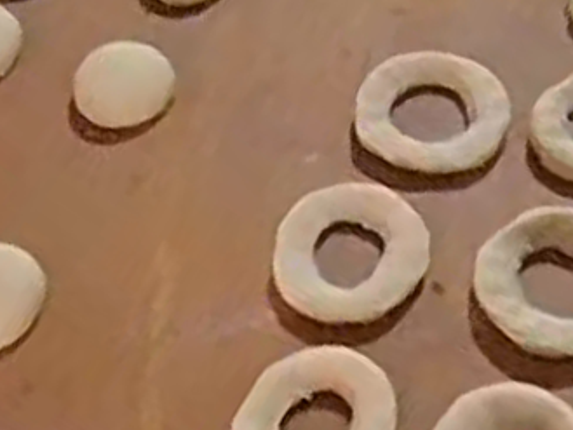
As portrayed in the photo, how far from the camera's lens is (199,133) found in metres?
0.68

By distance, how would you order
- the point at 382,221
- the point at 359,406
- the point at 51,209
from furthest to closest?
the point at 51,209 → the point at 382,221 → the point at 359,406

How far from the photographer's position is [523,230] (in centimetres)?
58.8

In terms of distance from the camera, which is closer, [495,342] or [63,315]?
[495,342]

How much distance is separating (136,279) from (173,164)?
0.07 metres

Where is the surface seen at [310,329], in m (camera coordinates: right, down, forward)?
(0.012, 0.056, 0.578)

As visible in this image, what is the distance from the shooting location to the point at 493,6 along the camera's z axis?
70.3cm

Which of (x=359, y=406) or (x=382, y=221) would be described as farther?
(x=382, y=221)

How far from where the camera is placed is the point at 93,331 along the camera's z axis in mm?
629

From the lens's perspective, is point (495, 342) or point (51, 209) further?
point (51, 209)

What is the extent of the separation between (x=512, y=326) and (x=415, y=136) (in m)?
0.14

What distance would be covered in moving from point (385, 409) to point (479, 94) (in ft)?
0.65

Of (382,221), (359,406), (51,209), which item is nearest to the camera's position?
(359,406)

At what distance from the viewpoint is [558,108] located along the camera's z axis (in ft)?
2.10

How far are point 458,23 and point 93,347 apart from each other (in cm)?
28.4

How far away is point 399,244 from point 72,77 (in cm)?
23.8

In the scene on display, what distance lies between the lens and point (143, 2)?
2.423ft

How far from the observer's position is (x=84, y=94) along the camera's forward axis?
0.69m

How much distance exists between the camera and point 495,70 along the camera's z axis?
2.193 ft

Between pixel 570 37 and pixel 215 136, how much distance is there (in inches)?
8.31

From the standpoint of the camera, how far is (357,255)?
0.59 m

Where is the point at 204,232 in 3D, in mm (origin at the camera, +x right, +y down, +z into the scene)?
(-44, 9, 650)

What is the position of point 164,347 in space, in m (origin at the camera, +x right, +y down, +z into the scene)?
(-0.062, 0.068, 0.616)
